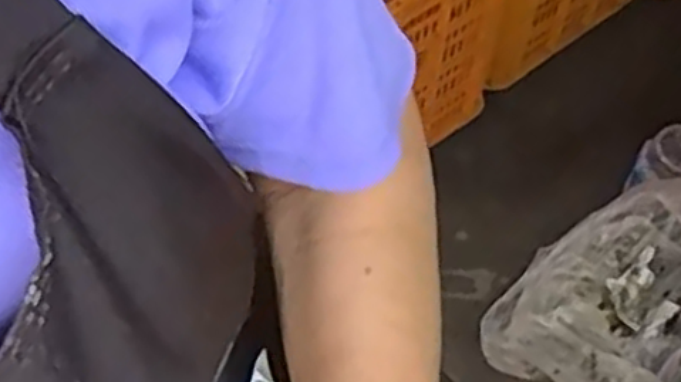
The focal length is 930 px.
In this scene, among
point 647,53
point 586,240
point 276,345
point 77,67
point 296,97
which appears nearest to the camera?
point 77,67

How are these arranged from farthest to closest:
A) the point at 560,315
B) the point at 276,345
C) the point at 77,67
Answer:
the point at 560,315 → the point at 276,345 → the point at 77,67

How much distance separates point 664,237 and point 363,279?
0.95 meters

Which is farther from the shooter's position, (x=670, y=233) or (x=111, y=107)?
(x=670, y=233)

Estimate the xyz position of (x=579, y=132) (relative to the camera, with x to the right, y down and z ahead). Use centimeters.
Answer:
(49.7, -12.1, 193.3)

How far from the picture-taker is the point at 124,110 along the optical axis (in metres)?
0.21

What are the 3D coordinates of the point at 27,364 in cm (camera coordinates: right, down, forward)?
(-5.8, 3.2, 17.5)

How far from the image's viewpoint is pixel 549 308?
3.669 ft

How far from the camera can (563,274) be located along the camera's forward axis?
46.36 inches

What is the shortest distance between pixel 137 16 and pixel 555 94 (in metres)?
1.85

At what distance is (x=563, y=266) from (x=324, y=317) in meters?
0.90

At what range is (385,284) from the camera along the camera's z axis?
335mm

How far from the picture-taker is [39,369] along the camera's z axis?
0.582ft

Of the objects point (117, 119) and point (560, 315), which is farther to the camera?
point (560, 315)

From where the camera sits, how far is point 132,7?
20.1 cm

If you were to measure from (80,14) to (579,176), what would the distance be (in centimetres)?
177.8

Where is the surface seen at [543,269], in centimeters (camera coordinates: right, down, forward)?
(26.5, 10.2, 121.2)

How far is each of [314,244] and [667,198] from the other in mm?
963

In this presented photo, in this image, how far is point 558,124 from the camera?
195.9cm

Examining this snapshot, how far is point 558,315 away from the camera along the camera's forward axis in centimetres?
110.5

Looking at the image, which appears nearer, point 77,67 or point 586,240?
point 77,67

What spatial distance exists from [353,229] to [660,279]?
0.92 metres

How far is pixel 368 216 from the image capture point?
34.3 centimetres
